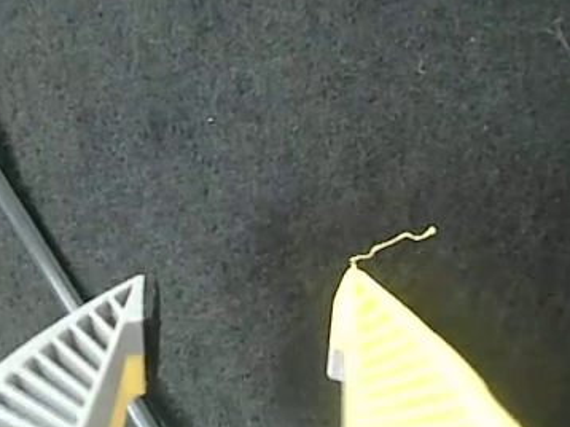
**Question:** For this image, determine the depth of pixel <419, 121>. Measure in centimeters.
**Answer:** 14.3 cm or so.

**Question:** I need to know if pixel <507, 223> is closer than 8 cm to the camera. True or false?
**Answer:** false

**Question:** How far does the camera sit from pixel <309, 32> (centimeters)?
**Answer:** 15.0 cm, roughly.

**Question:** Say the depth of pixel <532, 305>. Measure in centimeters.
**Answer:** Approximately 13.6 cm.

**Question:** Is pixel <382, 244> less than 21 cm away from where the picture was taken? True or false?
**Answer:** true

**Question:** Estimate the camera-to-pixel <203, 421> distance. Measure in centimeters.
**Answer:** About 14.7 cm from the camera.

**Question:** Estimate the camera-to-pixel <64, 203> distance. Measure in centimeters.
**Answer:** The depth is 15.9 cm.

